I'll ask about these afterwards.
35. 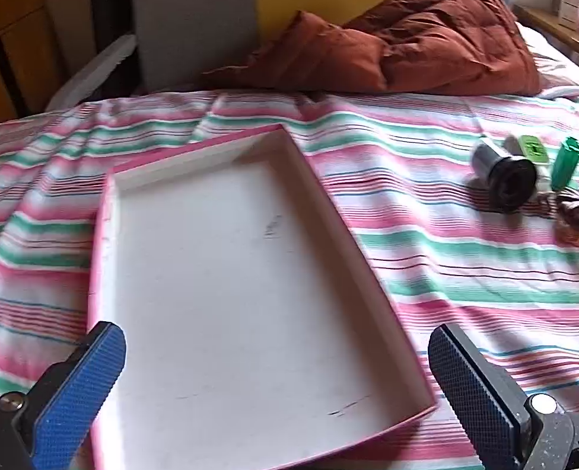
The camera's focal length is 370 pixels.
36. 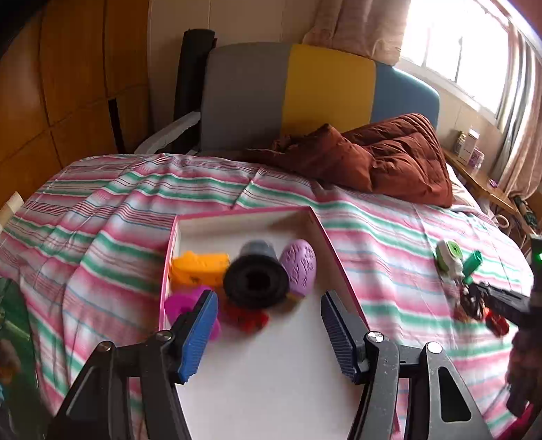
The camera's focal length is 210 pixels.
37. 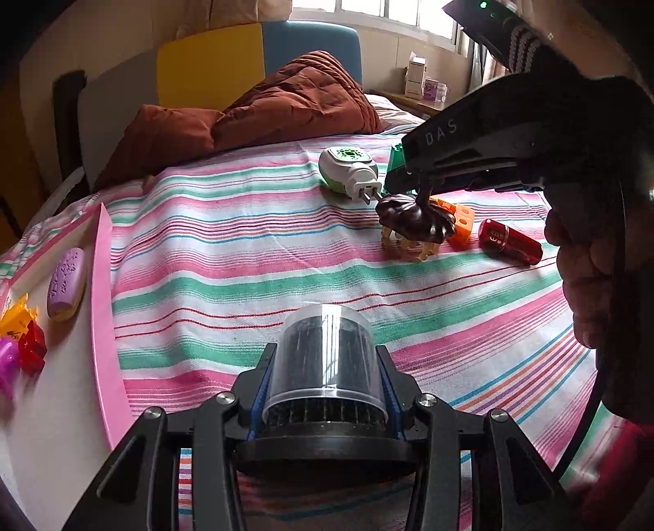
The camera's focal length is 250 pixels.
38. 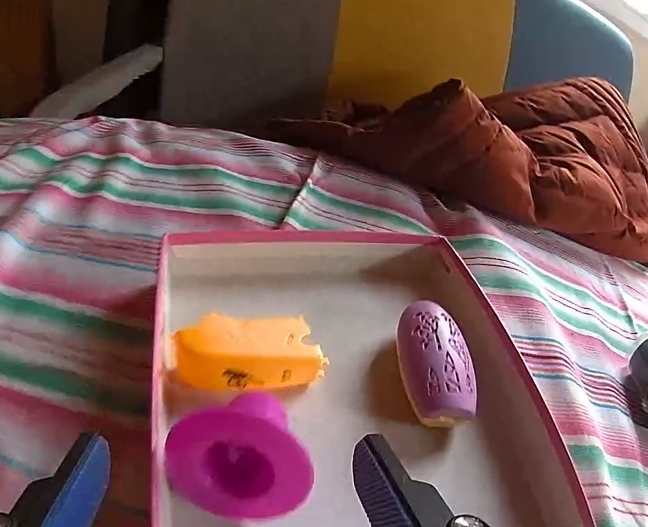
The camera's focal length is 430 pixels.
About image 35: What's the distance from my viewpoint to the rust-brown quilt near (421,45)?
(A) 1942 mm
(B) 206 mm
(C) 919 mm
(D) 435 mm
(D)
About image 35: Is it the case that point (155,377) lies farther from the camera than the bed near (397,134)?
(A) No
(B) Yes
(A)
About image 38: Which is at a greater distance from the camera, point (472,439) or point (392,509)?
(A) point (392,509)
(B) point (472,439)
(B)
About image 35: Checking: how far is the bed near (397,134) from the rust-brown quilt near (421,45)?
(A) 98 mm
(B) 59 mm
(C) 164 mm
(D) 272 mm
(C)
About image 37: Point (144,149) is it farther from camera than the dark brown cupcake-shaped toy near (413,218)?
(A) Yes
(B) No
(A)
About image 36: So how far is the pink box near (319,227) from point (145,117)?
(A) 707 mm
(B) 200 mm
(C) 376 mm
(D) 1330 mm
(D)
